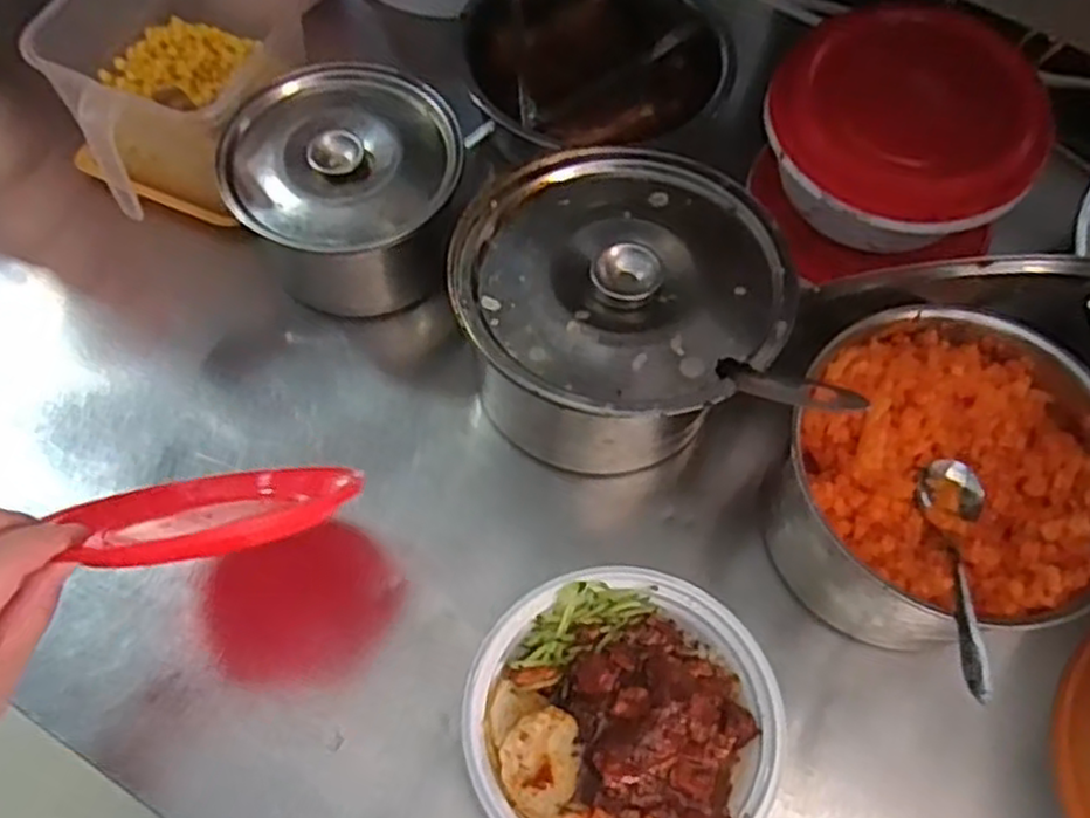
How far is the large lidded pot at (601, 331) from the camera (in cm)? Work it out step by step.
Edges: (449, 302), (798, 302)
Real size across the view ≈ 22.6 cm
Apparent size = 798 - 449 = 349 px
Focal length ≈ 850 px
Distance = focal length * real size / apparent size = 850 * 22.6 / 349 = 55.0 cm
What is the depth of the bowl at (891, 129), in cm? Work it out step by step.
Edges: (764, 129), (1054, 129)
Real size across the view ≈ 18.3 cm
Apparent size = 1054 - 764 = 290 px
Distance = focal length * real size / apparent size = 850 * 18.3 / 290 = 53.6 cm
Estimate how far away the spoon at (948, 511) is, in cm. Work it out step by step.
Edges: (966, 464), (974, 699)
Real size across the view ≈ 12.4 cm
Apparent size = sqrt((974 - 966)^2 + (699 - 464)^2) = 235 px
Distance = focal length * real size / apparent size = 850 * 12.4 / 235 = 44.9 cm
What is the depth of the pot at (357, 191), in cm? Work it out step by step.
Edges: (340, 63), (340, 317)
Real size across the view ≈ 17.4 cm
Apparent size = 317 - 63 = 254 px
Distance = focal length * real size / apparent size = 850 * 17.4 / 254 = 58.2 cm
